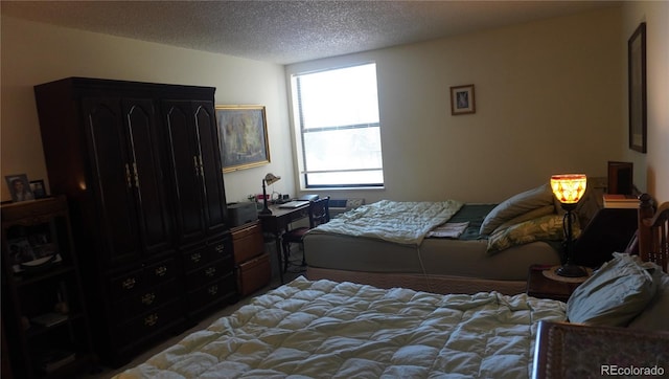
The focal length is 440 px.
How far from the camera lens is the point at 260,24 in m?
3.59

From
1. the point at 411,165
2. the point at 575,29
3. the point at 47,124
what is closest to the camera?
the point at 47,124

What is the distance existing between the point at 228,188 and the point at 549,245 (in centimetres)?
315

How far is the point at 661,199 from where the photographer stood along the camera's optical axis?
92.9 inches

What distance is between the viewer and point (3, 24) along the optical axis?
9.40 ft

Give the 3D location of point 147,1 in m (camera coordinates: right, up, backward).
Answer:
(-1.20, 1.21, -2.82)

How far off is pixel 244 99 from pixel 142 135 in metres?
1.83

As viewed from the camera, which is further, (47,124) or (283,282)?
(283,282)

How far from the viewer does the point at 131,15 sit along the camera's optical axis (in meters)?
3.07

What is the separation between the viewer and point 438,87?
4.96 metres

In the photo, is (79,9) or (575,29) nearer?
(79,9)

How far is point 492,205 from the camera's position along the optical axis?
456 centimetres

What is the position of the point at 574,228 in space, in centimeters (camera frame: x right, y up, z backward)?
(164, -27, -300)

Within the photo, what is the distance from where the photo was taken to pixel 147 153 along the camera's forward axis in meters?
3.36

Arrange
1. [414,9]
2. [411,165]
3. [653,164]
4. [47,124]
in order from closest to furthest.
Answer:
1. [653,164]
2. [47,124]
3. [414,9]
4. [411,165]

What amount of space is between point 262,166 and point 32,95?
2600 millimetres

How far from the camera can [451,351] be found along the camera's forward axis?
1651 mm

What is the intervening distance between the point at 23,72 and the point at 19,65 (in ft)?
0.17

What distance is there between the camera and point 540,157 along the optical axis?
460 centimetres

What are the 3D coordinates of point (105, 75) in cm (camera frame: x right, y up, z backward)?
(-184, 91, -352)

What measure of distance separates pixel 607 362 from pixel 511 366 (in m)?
0.59

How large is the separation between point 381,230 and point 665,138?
2.02 meters

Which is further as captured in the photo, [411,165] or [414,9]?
[411,165]
